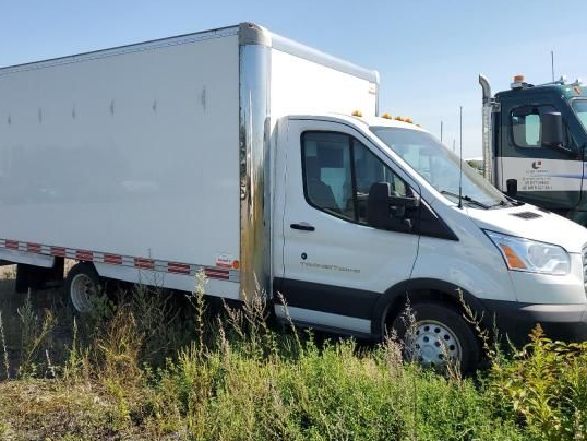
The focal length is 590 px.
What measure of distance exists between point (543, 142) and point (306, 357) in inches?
210

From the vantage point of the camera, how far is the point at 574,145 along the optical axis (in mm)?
8068

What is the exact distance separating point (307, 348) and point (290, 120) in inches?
82.6

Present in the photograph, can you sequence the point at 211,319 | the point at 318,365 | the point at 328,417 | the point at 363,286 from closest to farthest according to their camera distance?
the point at 328,417 → the point at 318,365 → the point at 363,286 → the point at 211,319

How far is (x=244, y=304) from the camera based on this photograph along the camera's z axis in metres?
5.51

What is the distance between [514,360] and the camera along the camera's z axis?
414 centimetres

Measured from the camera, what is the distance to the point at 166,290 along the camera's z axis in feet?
20.9

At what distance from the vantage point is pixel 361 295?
5147 mm

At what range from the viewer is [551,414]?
11.0ft

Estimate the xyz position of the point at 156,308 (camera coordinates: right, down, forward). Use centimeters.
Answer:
(-137, 88, 589)

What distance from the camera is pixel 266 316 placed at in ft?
18.4

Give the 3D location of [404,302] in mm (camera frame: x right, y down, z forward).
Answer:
(935, 695, 4995)

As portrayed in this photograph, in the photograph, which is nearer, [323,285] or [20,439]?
[20,439]

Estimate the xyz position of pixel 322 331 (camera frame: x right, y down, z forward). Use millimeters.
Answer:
(264, 1011, 5397)

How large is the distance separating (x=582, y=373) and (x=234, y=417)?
84.6 inches

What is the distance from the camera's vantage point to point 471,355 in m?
4.62

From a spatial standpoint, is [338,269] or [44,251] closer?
[338,269]

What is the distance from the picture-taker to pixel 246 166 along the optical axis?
5392 millimetres

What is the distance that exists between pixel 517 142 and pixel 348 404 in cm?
608

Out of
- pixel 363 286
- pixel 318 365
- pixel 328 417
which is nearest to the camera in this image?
pixel 328 417

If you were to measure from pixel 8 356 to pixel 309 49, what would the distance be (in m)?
4.24

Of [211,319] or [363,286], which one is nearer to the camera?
[363,286]

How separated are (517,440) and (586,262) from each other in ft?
6.90
